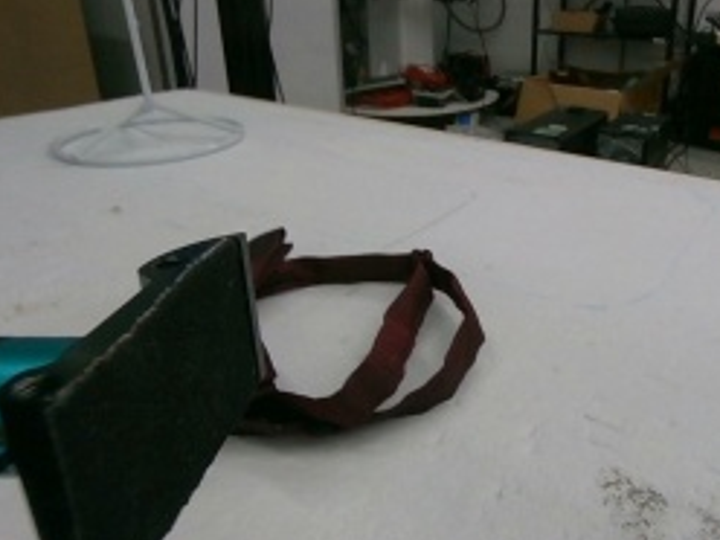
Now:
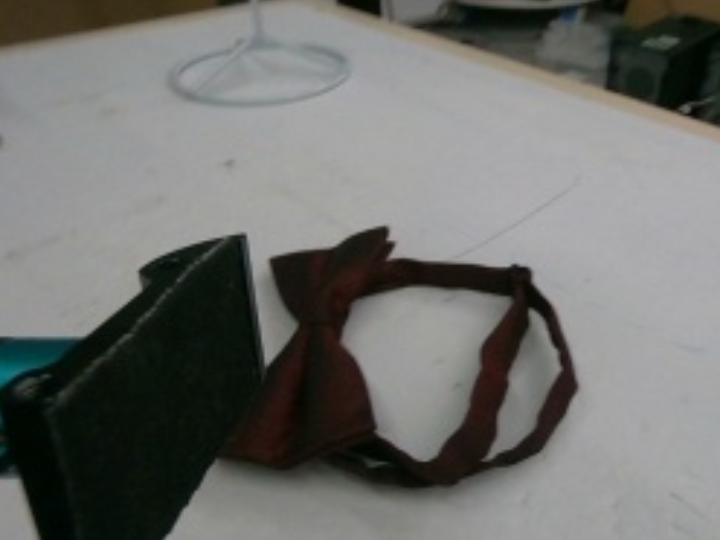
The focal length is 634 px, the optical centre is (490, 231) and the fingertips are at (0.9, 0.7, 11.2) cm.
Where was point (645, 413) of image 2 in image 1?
[555, 358]
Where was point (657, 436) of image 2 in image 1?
[568, 374]
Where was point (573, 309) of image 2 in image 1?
[476, 289]
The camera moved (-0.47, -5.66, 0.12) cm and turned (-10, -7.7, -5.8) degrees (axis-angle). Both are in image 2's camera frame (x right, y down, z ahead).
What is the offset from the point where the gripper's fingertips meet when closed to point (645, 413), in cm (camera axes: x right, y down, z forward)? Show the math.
In image 1: (555, 358)
Lens distortion: small
Without the rotation = (555, 358) rotated by (10, 7.7, 5.8) degrees = (633, 257)
Disparity in y = 257 − 413 = -156 px
Pixels from centre = 257 − 231 = 26 px
Depth = (focal length × move down − pixels from centre × move ahead) ÷ disparity = (634 × (-5.66) − 26 × 0.12) ÷ (-156) = (-3588.44 − 3.12) ÷ (-156) = -3591.56 ÷ (-156) = 23.0 cm
Right of the camera = (x − centre x) × depth ÷ focal length = (645 − 490) × 23.0 ÷ 634 = 5.6 cm
Down from the camera = (y − centre y) × depth ÷ focal length = (413 − 231) × 23.0 ÷ 634 = 6.6 cm
Offset = (right, down, depth) − fingertips = (5.6, 6.6, 23.0) − (0.9, 0.7, 11.2) = (4.7, 5.9, 11.8) cm
Between the fingers? no
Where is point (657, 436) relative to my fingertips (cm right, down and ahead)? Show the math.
In image 1: (568, 374)
Lens distortion: small
Without the rotation = (568, 374) rotated by (10, 7.7, 5.8) degrees = (644, 275)
Disparity in y = 275 − 436 = -161 px
Pixels from centre = 275 − 231 = 44 px
Depth = (focal length × move down − pixels from centre × move ahead) ÷ disparity = (634 × (-5.66) − 44 × 0.12) ÷ (-161) = (-3588.44 − 5.28) ÷ (-161) = -3593.72 ÷ (-161) = 22.3 cm
Right of the camera = (x − centre x) × depth ÷ focal length = (657 − 490) × 22.3 ÷ 634 = 5.9 cm
Down from the camera = (y − centre y) × depth ÷ focal length = (436 − 231) × 22.3 ÷ 634 = 7.2 cm
Offset = (right, down, depth) − fingertips = (5.9, 7.2, 22.3) − (0.9, 0.7, 11.2) = (5.0, 6.5, 11.1) cm
Between the fingers? no
